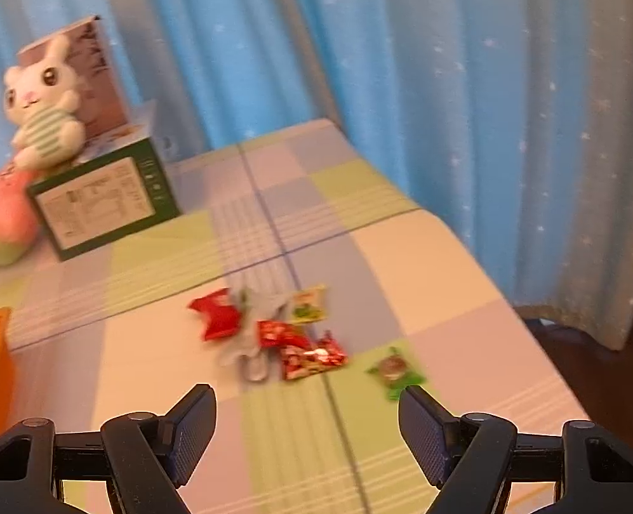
**Question:** Please tell me the depth of point [4, 16] as seen from the camera. Give it in centimeters. Answer in a sentence.
**Answer:** In this image, the depth of point [4, 16] is roughly 77.3 cm.

**Question:** Report the depth value at point [111, 346]. Give it in centimeters. Answer in a sentence.
**Answer:** Point [111, 346] is at a depth of 46.7 cm.

**Question:** Which one is more distant from the lens: point [524, 82] or point [305, 485]? Answer in a sentence.
**Answer:** Depth comparison of point [524, 82] and point [305, 485]: the farther is point [524, 82].

**Question:** Distance of point [208, 499] from the lens? Give it in centimeters. Answer in a sentence.
**Answer:** Along the camera's viewing axis, point [208, 499] is 30.8 cm out.

**Question:** quick check: point [124, 240] or point [358, 266] closer to cam? Answer in a sentence.
**Answer:** From the camera's viewpoint, the closer of point [124, 240] and point [358, 266] is point [358, 266].

